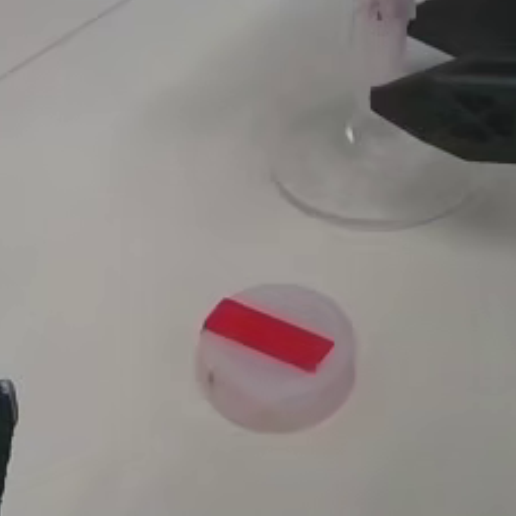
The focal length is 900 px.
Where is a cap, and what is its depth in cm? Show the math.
Pixel: (278, 358)
Edge pixels: (196, 358), (355, 358)
Size in the image = 355 − 196 = 159 px
Physical size ≈ 3.7 cm
Distance = focal length × physical size ÷ size in the image = 900 × 3.7 ÷ 159 = 20.9 cm
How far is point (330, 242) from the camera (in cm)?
25.0
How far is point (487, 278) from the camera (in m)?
0.24
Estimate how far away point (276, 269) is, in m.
0.24
